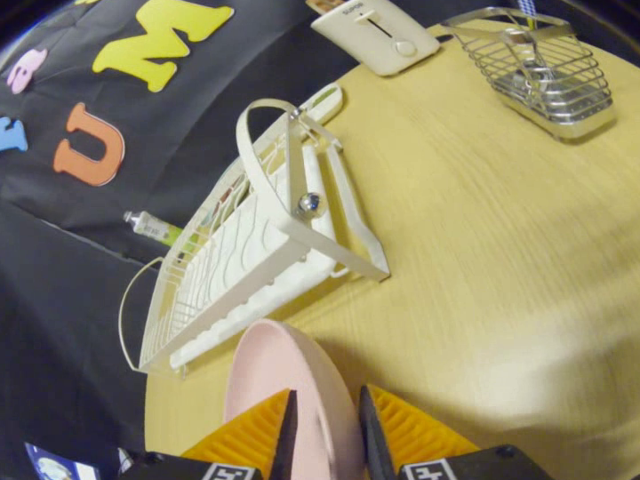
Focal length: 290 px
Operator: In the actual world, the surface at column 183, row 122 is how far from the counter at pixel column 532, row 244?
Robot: 836 mm
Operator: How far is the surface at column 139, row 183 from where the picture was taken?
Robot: 798 mm
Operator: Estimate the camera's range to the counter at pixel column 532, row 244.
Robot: 125 mm
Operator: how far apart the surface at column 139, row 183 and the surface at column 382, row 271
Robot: 921 mm
